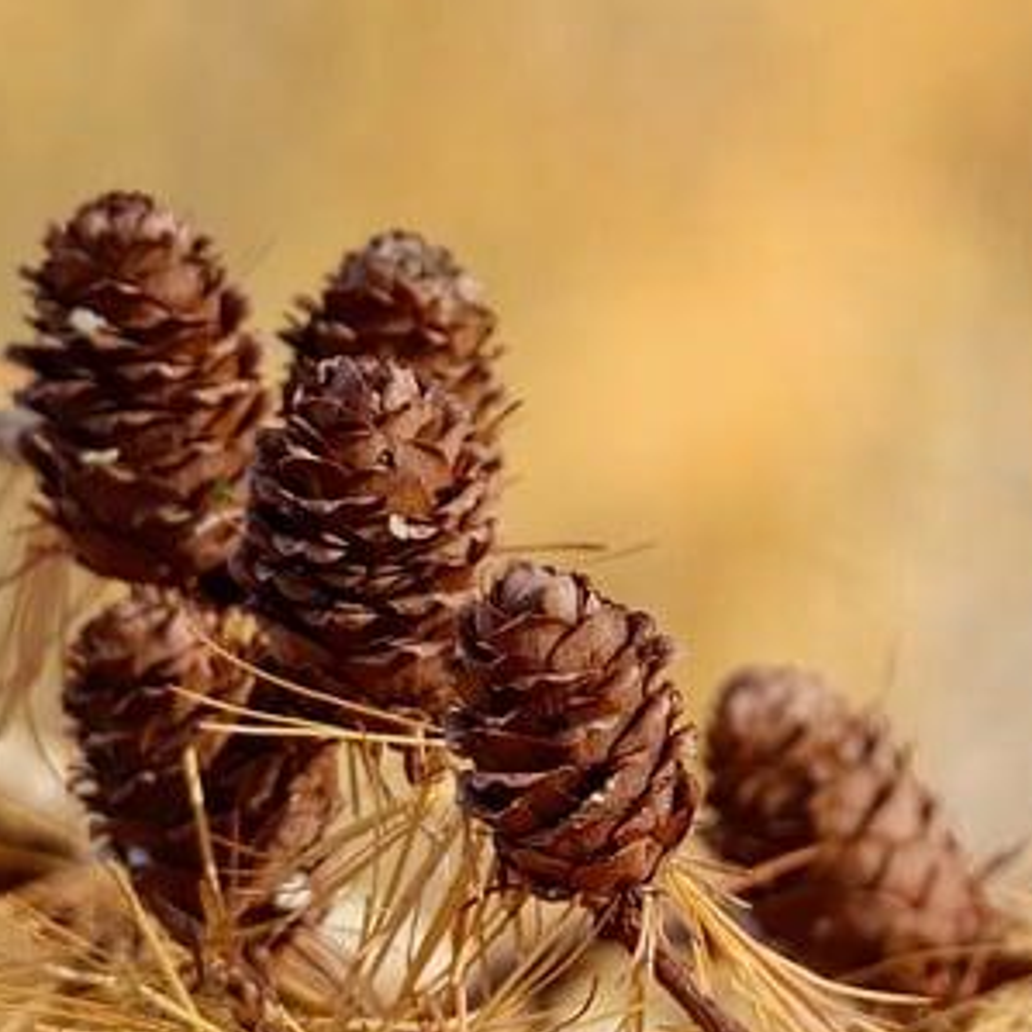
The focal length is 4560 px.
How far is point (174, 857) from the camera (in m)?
0.38
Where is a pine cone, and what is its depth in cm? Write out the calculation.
Location: (139, 391)
Edges: (119, 195), (160, 581)
Span in the image = √((160 - 119)² + (581 - 195)²) = 388 px
Actual span ≈ 3.3 cm
Depth = focal length × actual span / span in the image = 4560 × 3.3 / 388 = 38.8 cm
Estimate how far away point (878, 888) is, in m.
0.41
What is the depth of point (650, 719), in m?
0.34
